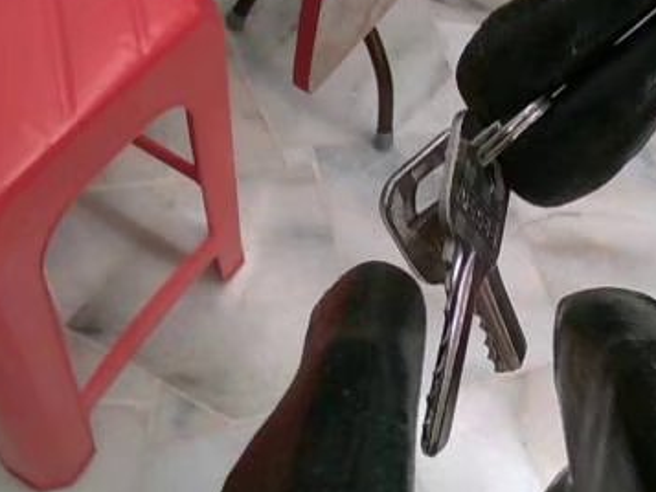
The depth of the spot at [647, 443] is 0.065 m.
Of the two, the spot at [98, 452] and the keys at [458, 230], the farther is the spot at [98, 452].
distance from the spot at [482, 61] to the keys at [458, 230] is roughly 0.025 m
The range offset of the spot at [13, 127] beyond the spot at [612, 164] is 0.355 m.
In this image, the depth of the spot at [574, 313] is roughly 0.091 m.
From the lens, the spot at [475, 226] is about 0.106 m away.
